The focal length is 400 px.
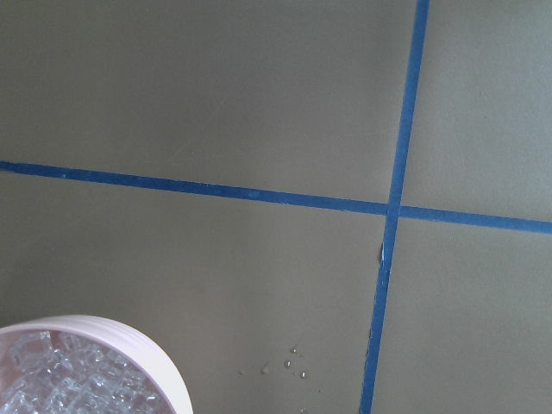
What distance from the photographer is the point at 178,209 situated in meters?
0.352

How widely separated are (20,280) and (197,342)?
0.564 ft

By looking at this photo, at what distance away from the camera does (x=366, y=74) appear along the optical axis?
1.100ft

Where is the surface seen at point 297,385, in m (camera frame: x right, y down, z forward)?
(0.019, 0.162, 0.360)

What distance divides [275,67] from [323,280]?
0.618ft

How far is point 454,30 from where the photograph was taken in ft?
1.081

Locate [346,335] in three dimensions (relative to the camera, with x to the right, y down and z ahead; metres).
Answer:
(0.062, 0.116, 0.354)

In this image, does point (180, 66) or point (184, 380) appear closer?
point (180, 66)

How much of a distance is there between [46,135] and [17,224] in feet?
0.278

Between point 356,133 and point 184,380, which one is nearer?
point 356,133

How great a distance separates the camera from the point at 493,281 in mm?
346

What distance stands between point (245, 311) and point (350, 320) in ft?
0.307

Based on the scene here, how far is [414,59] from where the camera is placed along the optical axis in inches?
13.10

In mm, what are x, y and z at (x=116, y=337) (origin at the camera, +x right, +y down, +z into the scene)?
(-110, 91, 273)

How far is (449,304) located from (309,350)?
0.426ft

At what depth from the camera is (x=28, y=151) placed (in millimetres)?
353

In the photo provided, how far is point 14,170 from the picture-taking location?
0.355 metres

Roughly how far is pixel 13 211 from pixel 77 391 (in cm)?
16.7

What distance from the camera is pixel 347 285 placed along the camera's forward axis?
13.81 inches

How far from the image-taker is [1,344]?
12.01 inches
